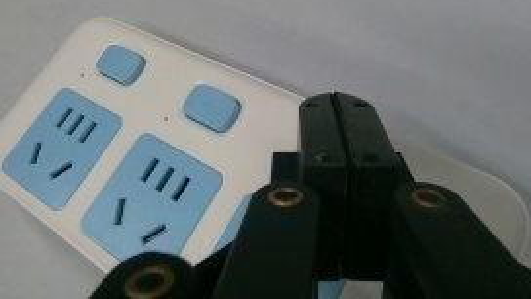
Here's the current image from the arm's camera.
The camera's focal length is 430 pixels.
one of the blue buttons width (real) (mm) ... 12
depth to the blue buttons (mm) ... 132
